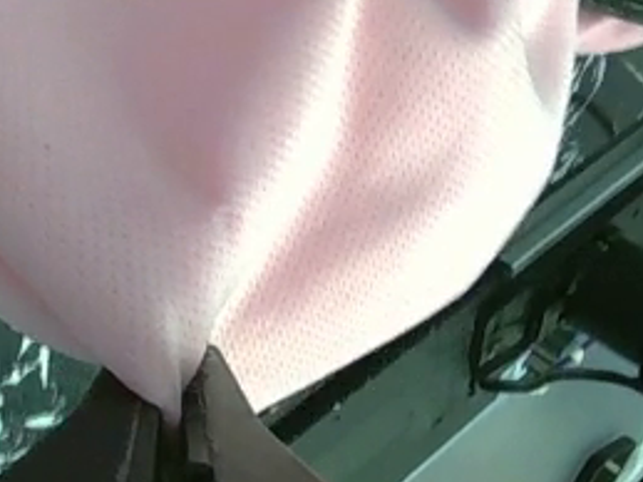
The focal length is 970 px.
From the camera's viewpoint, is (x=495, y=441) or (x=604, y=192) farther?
(x=495, y=441)

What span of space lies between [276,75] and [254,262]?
0.083ft

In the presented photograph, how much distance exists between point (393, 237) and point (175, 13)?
0.047 meters

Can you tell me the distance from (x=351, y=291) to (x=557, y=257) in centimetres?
45.3

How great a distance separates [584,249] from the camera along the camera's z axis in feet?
1.971

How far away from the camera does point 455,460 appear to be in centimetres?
65.0

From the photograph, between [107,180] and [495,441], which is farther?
[495,441]

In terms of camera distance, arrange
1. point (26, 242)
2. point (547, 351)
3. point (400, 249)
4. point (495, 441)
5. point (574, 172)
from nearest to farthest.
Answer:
point (26, 242) < point (400, 249) < point (574, 172) < point (547, 351) < point (495, 441)

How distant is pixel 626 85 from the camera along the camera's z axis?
1.809 feet

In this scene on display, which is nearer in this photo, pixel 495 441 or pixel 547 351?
pixel 547 351

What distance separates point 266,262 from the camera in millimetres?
133

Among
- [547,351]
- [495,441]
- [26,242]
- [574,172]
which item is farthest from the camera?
[495,441]

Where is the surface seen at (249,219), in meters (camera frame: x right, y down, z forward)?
(-0.009, -0.003, 0.125)

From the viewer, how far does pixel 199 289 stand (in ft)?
0.388

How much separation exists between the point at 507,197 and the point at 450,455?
0.499 m

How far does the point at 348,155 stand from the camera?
141 millimetres

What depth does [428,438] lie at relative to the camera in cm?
58.5

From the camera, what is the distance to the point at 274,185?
129 millimetres

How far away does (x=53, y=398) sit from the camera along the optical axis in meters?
0.324

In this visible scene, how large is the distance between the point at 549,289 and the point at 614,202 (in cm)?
6.7

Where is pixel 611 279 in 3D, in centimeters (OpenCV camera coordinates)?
(16.7, 2.2, 59.2)

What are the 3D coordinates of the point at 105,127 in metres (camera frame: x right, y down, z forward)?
(-0.027, -0.014, 0.118)

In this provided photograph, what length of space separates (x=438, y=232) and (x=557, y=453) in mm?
714
